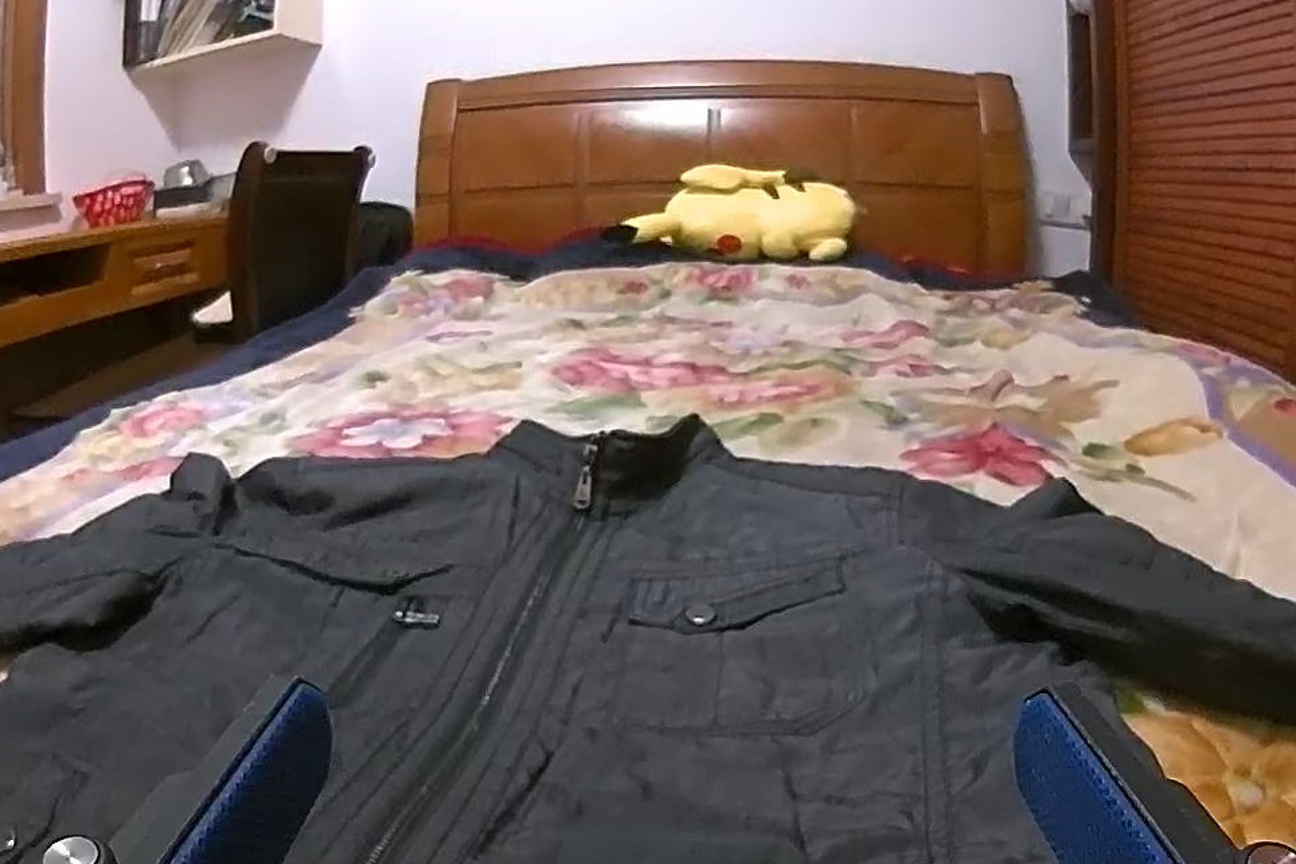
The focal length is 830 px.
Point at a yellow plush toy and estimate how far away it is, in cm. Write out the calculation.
Pixel: (734, 212)
Edges: (667, 204), (851, 225)
Size in the image = sqrt((851 - 667)**2 + (225 - 204)**2) = 185 px
Real size ~ 38.9 cm
Depth = focal length * real size / size in the image = 830 * 38.9 / 185 = 174.5 cm
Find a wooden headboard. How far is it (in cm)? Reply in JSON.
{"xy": [533, 159], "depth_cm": 190.6}
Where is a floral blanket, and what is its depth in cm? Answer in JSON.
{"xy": [996, 395], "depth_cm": 83.7}
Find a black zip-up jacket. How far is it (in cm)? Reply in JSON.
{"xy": [675, 716], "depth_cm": 33.1}
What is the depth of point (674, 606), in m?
0.42
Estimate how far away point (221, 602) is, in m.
0.40
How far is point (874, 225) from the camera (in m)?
1.82
